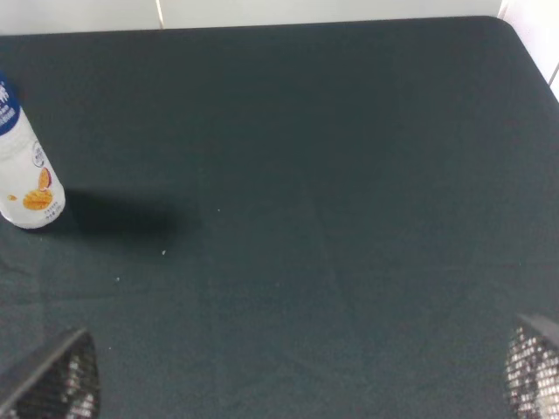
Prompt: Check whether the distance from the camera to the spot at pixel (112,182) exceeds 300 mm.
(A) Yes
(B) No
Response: A

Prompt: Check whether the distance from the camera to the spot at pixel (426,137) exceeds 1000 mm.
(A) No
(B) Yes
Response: A

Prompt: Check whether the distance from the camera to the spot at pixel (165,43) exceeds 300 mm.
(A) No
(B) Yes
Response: B

